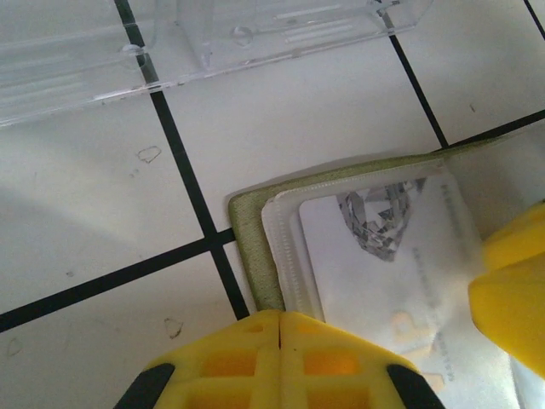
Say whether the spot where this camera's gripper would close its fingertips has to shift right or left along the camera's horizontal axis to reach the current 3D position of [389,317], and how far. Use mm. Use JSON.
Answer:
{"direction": "right", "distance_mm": 34}

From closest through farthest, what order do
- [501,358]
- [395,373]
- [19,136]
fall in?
[395,373] → [19,136] → [501,358]

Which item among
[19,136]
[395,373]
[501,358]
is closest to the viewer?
[395,373]

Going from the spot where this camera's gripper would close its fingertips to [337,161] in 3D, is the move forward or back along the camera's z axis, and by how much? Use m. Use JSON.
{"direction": "forward", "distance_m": 0.022}

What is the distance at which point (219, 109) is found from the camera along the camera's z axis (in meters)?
0.106

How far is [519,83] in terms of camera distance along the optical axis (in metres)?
0.158

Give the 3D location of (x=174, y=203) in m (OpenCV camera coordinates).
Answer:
(-0.027, -0.001, 0.095)

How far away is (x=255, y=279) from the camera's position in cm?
9.6

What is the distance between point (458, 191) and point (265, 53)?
8.4 cm

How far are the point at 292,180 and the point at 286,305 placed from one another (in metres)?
0.039

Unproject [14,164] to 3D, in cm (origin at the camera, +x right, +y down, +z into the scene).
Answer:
(-6.5, -1.1, 8.5)

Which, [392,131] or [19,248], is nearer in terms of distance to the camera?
[19,248]

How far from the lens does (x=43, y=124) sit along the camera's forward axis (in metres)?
0.089

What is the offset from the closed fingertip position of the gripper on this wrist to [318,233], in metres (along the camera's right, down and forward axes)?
(0.013, -0.026, 0.007)

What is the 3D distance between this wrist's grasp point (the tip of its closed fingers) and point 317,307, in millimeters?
13

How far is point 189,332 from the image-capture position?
0.089 m

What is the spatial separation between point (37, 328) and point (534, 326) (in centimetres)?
11.5

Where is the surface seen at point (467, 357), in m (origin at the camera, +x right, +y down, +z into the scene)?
(0.061, 0.047, 0.104)

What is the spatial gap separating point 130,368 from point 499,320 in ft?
0.310

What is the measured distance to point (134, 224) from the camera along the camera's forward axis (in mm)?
91

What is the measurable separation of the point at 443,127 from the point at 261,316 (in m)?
0.106

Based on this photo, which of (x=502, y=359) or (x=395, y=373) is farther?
(x=502, y=359)

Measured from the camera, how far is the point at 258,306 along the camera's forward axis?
9.5 centimetres

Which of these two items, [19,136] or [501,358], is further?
[501,358]

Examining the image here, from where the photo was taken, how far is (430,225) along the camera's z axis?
0.365 ft

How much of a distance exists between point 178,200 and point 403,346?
0.078 meters

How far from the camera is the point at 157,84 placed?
101 millimetres
